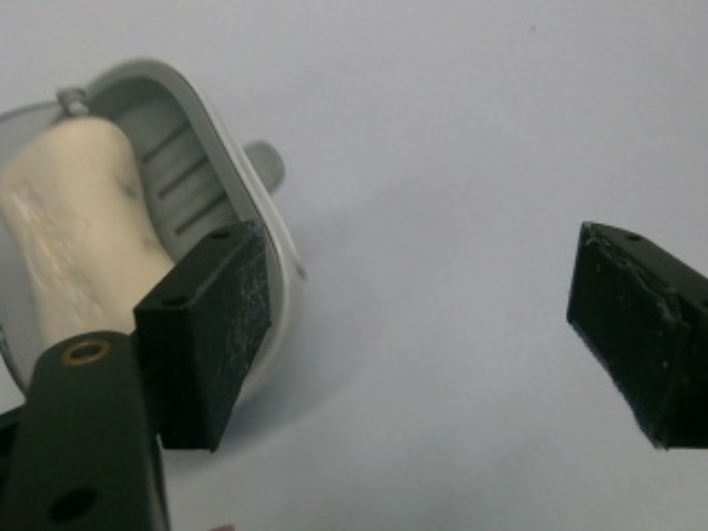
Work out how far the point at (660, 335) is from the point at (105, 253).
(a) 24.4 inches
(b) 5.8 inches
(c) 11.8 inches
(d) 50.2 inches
(b) 5.8 inches
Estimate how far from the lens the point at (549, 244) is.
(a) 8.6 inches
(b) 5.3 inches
(a) 8.6 inches
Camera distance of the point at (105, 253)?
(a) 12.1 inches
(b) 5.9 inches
(b) 5.9 inches
